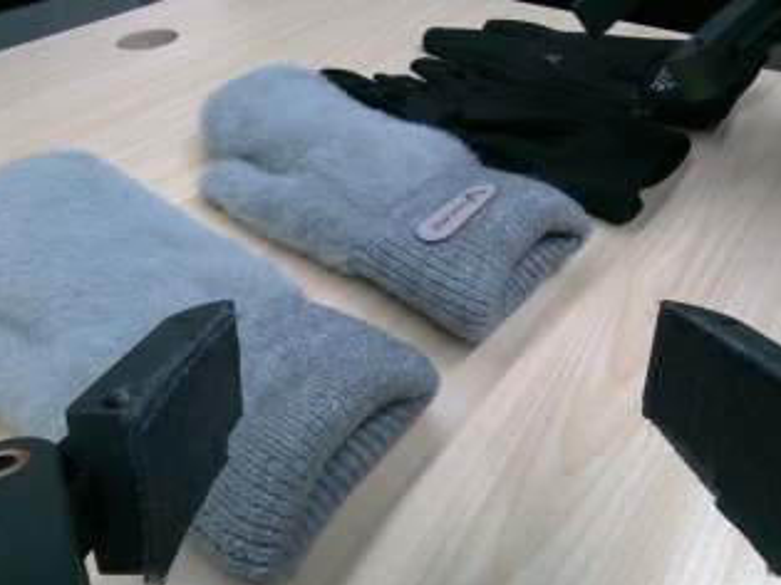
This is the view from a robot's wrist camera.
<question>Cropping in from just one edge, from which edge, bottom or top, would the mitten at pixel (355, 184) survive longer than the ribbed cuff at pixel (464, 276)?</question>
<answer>bottom</answer>
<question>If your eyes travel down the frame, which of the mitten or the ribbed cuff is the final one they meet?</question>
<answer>the ribbed cuff</answer>
